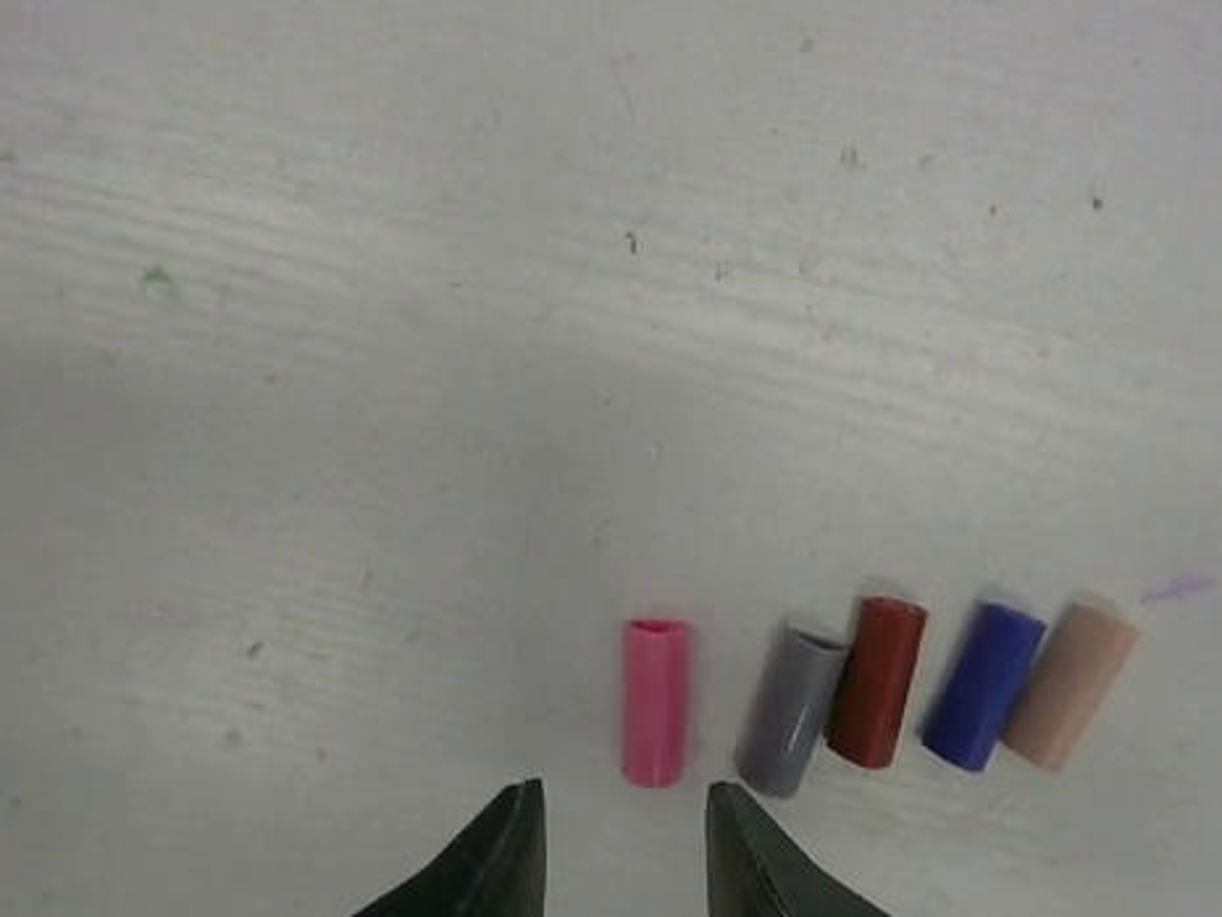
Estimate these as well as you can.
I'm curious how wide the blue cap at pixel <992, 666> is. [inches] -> 0.5 in.
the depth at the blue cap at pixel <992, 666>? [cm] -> 18.9 cm.
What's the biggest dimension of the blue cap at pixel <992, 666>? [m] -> 0.030 m.
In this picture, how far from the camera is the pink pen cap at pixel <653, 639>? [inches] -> 7.5 in.
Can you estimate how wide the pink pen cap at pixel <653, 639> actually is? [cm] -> 1.2 cm.
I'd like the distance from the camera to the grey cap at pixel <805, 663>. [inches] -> 7.5 in.
